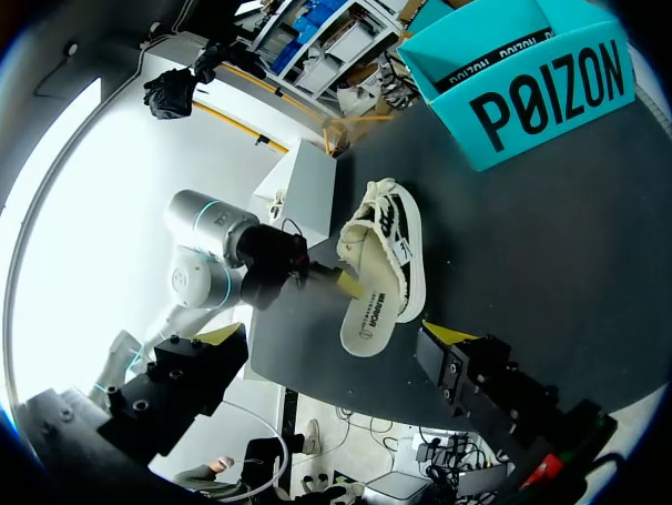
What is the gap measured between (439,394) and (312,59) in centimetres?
240.4

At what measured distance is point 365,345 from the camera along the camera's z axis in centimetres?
27.6

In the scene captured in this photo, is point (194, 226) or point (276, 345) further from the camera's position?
point (276, 345)

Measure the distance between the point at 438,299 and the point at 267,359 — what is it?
21.61 inches

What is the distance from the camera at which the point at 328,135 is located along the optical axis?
2.263 m

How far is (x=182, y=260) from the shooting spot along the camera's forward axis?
0.333 metres

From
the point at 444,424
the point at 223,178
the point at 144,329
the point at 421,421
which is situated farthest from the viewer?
the point at 223,178

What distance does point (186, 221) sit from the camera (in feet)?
1.094

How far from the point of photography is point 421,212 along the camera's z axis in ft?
1.261

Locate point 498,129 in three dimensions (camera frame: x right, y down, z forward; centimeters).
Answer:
(21.9, -16.3, 22.4)

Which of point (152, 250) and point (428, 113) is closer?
point (428, 113)

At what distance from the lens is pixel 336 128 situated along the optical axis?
2.222 meters

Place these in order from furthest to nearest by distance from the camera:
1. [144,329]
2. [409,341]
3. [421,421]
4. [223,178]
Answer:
[223,178], [144,329], [409,341], [421,421]

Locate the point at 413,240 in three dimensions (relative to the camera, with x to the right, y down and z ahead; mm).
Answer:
(120, -19, 349)

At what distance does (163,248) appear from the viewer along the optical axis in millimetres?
1279

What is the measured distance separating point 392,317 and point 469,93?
30.0 cm

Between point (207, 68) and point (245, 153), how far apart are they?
0.912 meters

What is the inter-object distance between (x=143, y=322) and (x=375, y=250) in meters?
1.546

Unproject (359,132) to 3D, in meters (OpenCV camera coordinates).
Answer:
(0.238, -1.184, 2.089)

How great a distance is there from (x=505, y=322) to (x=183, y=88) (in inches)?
69.63

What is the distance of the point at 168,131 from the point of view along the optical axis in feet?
4.558

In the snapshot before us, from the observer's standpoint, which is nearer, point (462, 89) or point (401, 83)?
point (462, 89)

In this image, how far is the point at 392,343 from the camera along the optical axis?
0.342 meters
